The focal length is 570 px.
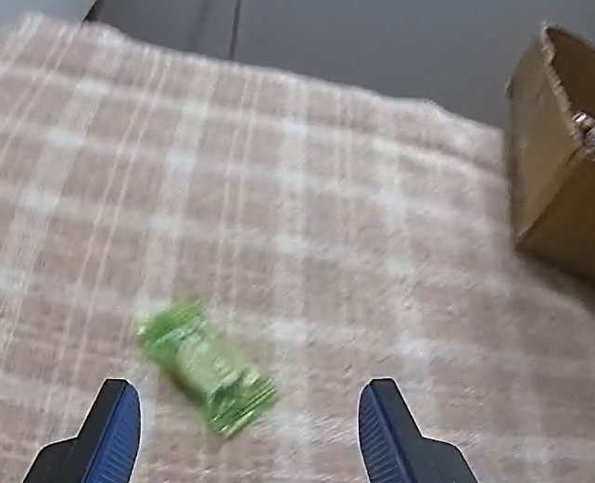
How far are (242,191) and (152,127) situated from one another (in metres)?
0.053

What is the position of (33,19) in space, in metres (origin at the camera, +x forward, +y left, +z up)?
(0.276, 0.144, 0.124)

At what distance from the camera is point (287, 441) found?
169mm

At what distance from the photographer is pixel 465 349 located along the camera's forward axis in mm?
217

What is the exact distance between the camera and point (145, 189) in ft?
0.727

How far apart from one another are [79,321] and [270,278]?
0.235 feet

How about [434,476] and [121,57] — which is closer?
[434,476]

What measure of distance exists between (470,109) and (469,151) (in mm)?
537

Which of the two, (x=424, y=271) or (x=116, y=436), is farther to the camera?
(x=424, y=271)

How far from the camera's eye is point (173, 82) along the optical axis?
0.273 metres

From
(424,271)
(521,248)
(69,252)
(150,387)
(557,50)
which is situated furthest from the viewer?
(557,50)

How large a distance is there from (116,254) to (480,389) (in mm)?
145

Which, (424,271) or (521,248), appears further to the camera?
(521,248)

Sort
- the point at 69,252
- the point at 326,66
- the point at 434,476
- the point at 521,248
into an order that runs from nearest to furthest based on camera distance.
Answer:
the point at 434,476
the point at 69,252
the point at 521,248
the point at 326,66

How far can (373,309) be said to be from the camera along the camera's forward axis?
0.217 metres

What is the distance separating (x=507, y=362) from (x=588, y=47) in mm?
248

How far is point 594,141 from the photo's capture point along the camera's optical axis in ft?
0.959

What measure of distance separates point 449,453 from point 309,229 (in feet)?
0.493

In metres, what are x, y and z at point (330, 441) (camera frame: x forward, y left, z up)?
(0.173, -0.011, -0.063)

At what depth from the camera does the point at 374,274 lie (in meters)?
0.229

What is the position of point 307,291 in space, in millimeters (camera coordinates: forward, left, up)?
(213, -4, -19)

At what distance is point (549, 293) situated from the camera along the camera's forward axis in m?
0.254

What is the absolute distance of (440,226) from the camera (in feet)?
0.855
